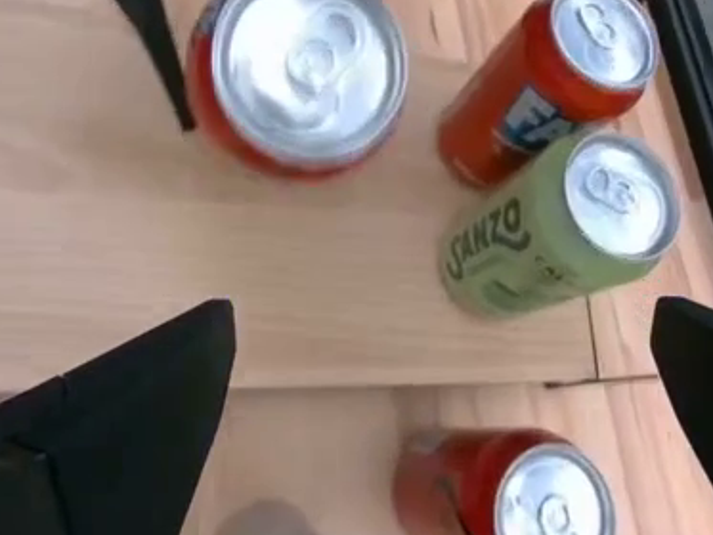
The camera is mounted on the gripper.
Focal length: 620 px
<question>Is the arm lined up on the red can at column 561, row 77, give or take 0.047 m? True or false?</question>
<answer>False.</answer>
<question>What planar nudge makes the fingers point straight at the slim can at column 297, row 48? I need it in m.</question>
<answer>Jog 0.04 m left and 0.04 m up.</answer>
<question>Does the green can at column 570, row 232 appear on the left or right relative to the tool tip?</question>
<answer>Right, no doubt.</answer>
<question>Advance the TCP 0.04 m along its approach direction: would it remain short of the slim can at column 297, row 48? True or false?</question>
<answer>True.</answer>
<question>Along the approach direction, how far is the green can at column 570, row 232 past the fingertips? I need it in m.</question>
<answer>Approximately 0.12 m.</answer>
